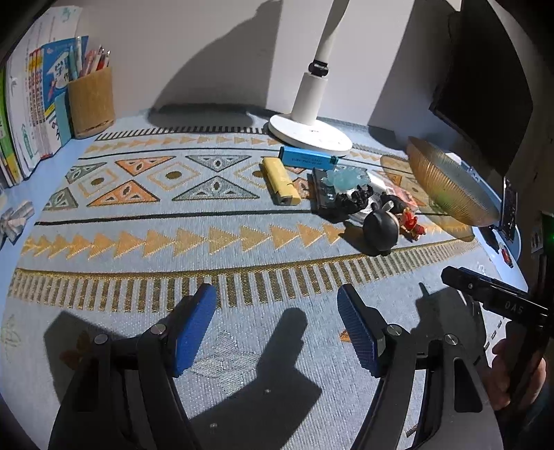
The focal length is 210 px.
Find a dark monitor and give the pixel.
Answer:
(485, 87)

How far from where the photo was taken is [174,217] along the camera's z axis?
16.9 cm

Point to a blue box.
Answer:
(306, 157)

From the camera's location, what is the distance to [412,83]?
368 millimetres

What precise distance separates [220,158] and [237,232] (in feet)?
0.404

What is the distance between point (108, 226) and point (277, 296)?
6.15 inches

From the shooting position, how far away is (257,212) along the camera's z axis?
7.70 inches

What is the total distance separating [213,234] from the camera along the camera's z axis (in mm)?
167

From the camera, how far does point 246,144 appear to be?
0.939 ft

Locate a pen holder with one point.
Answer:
(91, 101)

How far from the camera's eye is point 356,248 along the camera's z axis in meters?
0.192

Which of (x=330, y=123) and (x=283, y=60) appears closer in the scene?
(x=283, y=60)

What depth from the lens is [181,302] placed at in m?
0.123

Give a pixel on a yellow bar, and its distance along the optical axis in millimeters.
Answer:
(280, 182), 216 millimeters

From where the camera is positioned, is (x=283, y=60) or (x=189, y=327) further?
(x=283, y=60)

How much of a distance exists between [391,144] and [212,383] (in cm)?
61.1

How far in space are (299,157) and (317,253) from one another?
13.8 centimetres

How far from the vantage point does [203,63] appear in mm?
287

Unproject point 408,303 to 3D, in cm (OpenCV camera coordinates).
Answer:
(12.3, 6.6, 15.8)

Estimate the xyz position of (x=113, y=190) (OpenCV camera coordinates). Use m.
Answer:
(-0.170, -0.043, 0.174)

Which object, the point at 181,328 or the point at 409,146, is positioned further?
the point at 409,146
